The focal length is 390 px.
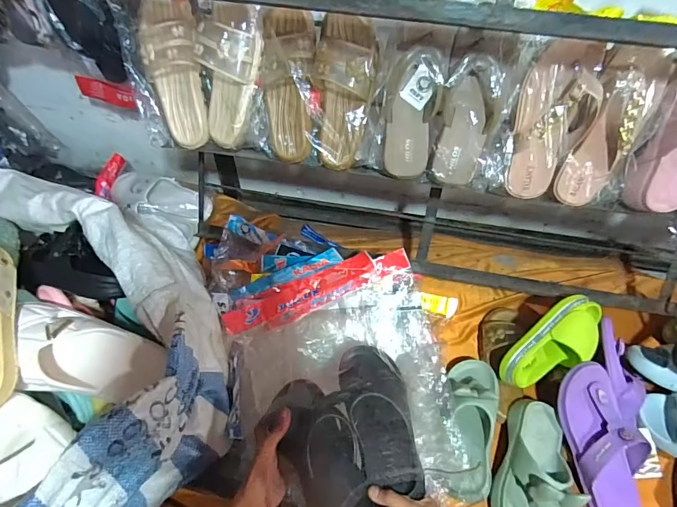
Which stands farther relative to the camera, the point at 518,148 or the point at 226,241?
the point at 226,241

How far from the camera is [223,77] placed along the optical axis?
624mm

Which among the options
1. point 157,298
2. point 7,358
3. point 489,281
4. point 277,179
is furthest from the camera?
point 277,179

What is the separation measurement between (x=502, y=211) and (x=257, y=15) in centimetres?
82.0

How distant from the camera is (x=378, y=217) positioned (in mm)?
1093

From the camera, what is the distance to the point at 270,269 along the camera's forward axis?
32.21 inches

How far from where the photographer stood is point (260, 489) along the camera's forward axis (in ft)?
1.632

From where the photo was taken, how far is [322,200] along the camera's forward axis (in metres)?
1.162

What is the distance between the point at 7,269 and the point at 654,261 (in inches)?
51.97

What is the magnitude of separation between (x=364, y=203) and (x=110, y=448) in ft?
2.903

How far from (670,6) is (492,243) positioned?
537 millimetres

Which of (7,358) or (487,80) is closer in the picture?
(7,358)

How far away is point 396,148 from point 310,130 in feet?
0.476

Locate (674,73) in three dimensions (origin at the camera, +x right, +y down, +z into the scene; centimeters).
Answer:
(45.7, -24.5, 56.4)

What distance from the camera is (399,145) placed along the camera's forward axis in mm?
639

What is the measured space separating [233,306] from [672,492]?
34.04 inches

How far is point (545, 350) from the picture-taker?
0.779m

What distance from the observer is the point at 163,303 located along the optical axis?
0.537 metres

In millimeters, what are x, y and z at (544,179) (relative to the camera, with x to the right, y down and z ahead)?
(321, -115, 632)

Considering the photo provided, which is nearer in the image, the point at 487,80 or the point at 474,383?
the point at 487,80

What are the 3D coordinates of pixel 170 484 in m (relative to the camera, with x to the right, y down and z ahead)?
(-0.254, 0.351, 0.578)

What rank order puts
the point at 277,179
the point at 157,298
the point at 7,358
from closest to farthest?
the point at 7,358, the point at 157,298, the point at 277,179

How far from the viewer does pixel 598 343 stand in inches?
30.30
